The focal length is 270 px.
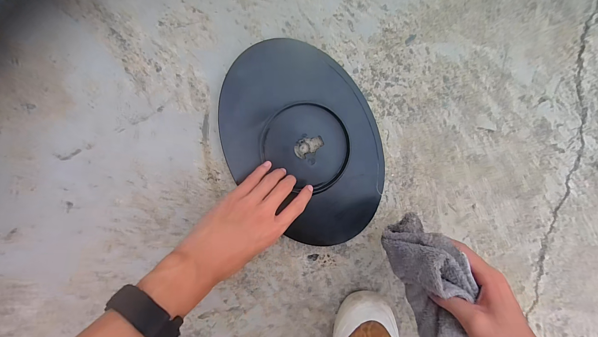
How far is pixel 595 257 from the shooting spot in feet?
1.582

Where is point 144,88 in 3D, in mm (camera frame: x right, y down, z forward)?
(-211, -109, 364)

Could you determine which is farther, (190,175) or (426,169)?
(426,169)

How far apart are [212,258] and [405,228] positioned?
24.1cm

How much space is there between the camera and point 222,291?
40.8 cm

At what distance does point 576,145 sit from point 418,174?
11.27 inches

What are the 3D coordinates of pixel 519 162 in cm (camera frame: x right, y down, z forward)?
(37.2, -1.1, 44.9)

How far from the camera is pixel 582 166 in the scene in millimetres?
466

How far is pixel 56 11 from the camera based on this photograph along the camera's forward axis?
342mm

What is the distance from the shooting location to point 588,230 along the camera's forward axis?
0.475 metres

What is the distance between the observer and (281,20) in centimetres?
37.6

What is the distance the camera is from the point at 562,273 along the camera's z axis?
0.479m

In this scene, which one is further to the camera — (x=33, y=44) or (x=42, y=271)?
(x=42, y=271)

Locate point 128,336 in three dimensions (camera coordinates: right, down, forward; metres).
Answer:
(-0.136, 0.133, 0.211)

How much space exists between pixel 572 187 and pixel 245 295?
58.9cm

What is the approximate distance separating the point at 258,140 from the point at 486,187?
15.23 inches

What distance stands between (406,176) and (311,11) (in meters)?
0.288

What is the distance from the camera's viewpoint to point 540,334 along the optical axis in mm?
485

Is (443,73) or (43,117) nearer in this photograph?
(43,117)

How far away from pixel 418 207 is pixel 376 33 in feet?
0.915

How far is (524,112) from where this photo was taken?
441mm
